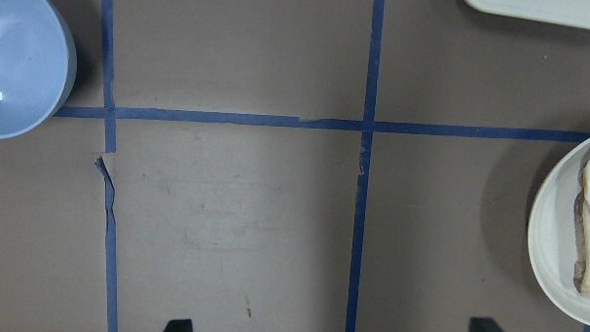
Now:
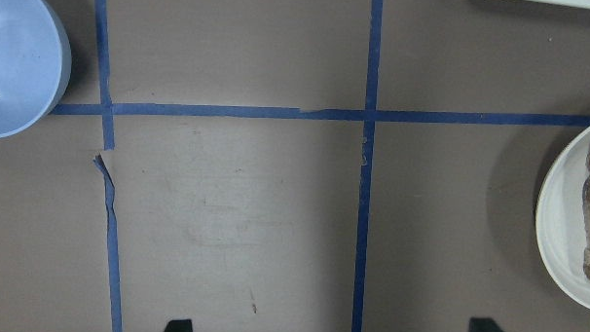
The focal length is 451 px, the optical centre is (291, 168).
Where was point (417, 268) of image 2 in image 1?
[410, 277]
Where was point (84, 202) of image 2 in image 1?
[84, 204]
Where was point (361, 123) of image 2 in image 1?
[359, 133]
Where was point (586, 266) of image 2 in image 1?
[576, 279]
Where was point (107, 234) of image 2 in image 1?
[106, 235]
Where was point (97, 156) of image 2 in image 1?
[99, 158]
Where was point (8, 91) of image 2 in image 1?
[13, 92]
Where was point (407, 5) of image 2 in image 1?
[407, 19]
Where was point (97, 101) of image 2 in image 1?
[101, 105]
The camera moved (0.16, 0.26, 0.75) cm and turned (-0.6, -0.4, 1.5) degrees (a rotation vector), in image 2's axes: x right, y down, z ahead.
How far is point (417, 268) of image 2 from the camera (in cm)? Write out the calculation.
Match in image 1: (410, 277)
Lens distortion: small
Corrected for the turn = (410, 277) rotated by (0.6, 0.4, -1.5) degrees = (416, 269)
Shift in x = 416 − 417 = -1 px, too small to triangulate
Depth by eye ≈ 44.5 cm
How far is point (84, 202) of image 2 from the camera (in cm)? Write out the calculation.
Match in image 1: (84, 204)
Lens distortion: small
Corrected for the turn = (84, 204) rotated by (0.6, 0.4, -1.5) degrees = (89, 204)
Shift in x = 89 − 84 = 5 px, too small to triangulate
Depth by eye ≈ 43.5 cm
